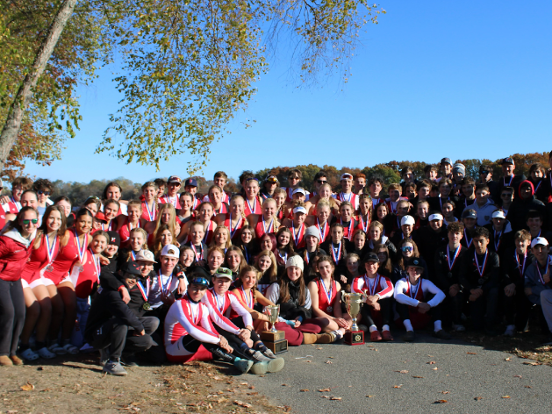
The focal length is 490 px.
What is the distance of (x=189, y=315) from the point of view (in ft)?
19.6

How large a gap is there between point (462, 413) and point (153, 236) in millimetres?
4944

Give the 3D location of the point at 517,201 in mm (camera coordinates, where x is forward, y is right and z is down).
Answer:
(8337, 4241, -100)

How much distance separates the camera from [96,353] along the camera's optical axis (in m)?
6.31

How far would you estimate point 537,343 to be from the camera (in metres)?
6.61

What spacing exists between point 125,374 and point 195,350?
81 centimetres

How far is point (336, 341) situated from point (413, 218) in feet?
8.79

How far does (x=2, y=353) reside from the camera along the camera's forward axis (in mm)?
5723

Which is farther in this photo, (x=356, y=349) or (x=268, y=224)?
(x=268, y=224)

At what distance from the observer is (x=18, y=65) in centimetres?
1140

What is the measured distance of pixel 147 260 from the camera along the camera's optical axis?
6107mm

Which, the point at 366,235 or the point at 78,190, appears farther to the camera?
the point at 78,190

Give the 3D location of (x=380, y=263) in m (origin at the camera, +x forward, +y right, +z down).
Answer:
(7.95, 1.71, 0.93)

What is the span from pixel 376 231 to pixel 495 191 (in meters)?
2.78

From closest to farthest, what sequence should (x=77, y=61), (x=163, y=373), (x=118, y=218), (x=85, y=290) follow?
(x=163, y=373)
(x=85, y=290)
(x=118, y=218)
(x=77, y=61)

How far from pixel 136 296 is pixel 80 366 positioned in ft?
3.09

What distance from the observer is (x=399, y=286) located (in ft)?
25.2

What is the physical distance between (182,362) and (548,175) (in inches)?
281

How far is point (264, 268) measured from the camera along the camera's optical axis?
24.3 ft

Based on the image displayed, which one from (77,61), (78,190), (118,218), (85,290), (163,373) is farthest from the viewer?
(78,190)

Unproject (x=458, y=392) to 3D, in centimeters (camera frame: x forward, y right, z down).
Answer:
(487, 185, 189)

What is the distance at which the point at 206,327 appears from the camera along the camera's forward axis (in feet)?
19.7

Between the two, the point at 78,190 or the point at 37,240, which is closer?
the point at 37,240
